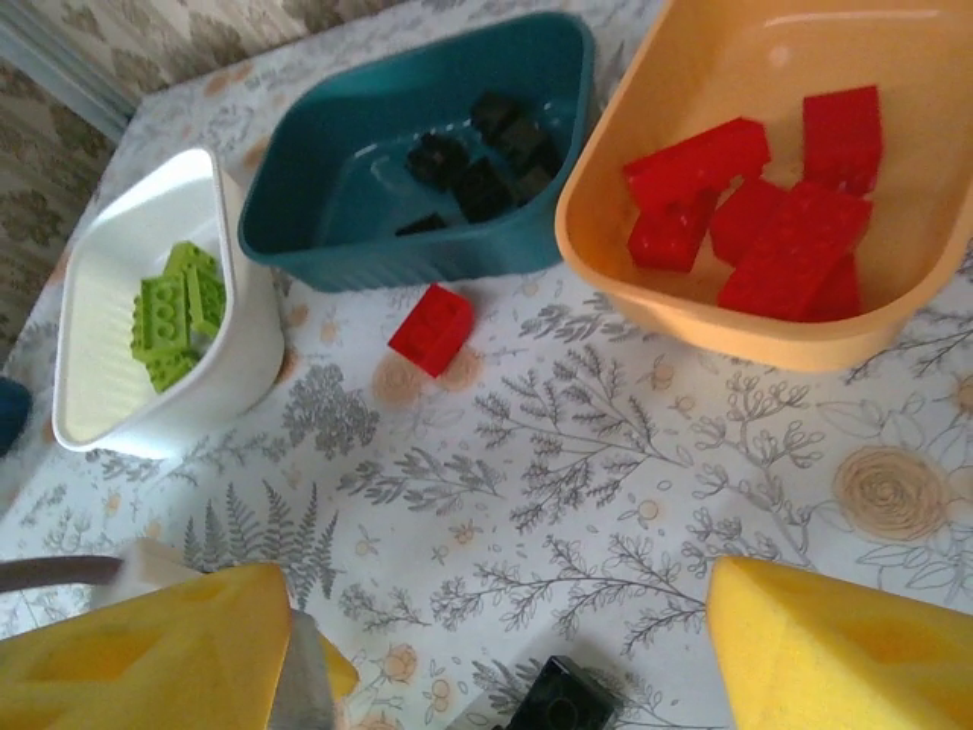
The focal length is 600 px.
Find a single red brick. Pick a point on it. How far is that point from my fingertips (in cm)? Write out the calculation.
Where the fingertips would meet: at (498, 590), depth ≈ 9.3 cm
Single red brick: at (434, 329), depth ≈ 34.8 cm
Forward = object depth - fingertip depth = 34.8 - 9.3 = 25.5 cm
Right of the fingertips ≈ -3.4 cm
Down from the fingertips ≈ -5.6 cm
Distance = √(forward² + right² + down²) = √(25.5² + (-3.4)² + (-5.6)²) = 26.3 cm
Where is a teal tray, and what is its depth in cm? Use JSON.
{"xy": [397, 245], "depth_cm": 32.8}
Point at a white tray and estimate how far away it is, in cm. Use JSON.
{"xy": [107, 304], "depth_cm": 49.4}
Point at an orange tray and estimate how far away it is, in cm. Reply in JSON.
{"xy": [730, 326], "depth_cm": 22.7}
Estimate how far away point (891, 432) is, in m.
0.247
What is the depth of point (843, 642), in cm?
6.5
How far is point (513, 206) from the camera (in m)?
0.385
